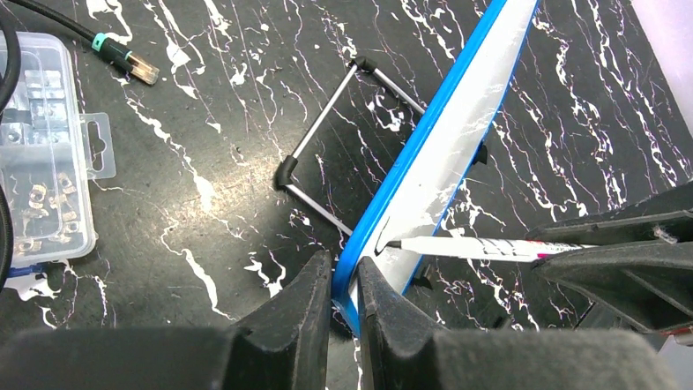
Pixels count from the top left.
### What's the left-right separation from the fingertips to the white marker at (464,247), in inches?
The left/right gap between the gripper fingers and the white marker at (464,247) measures 2.2 in to the right.

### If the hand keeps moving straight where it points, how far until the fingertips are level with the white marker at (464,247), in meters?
The fingertips would draw level with the white marker at (464,247) after a forward move of 0.019 m.

